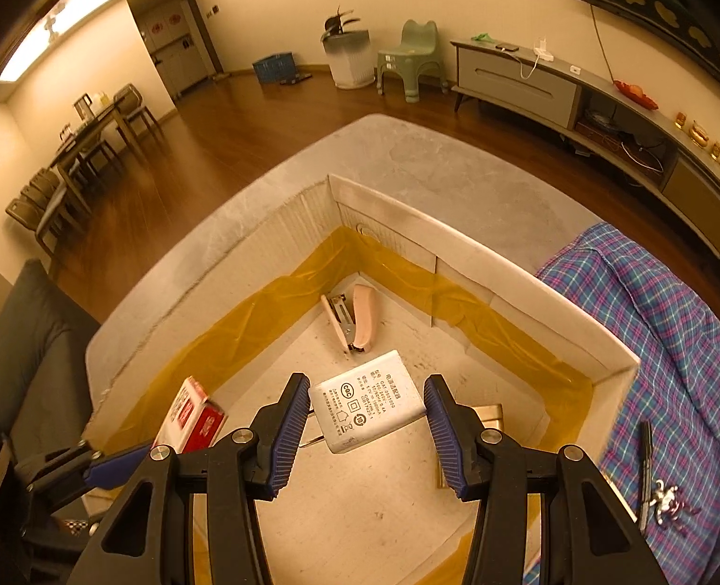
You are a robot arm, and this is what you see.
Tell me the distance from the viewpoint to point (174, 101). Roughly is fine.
307 centimeters
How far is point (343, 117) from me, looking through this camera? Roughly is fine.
147 centimeters
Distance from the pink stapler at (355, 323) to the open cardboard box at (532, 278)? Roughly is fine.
15 centimeters
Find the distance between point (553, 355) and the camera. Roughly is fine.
14 centimeters
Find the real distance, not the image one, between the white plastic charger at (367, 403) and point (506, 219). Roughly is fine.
28 centimeters
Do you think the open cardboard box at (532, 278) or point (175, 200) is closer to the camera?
the open cardboard box at (532, 278)
